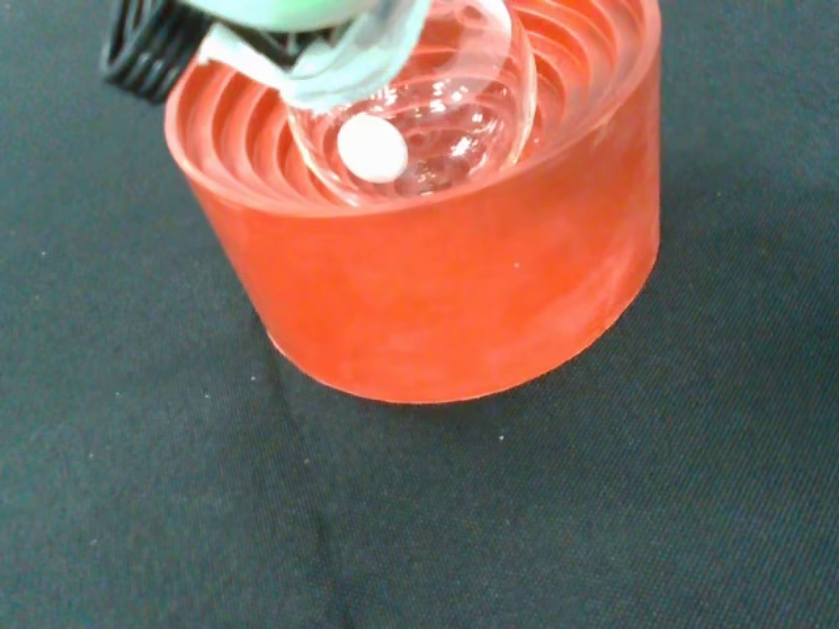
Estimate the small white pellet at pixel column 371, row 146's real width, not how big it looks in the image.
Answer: 1.3 centimetres.
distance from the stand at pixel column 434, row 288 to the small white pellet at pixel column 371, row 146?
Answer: 2.9 centimetres.
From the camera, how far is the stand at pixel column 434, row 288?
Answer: 13.6 centimetres.
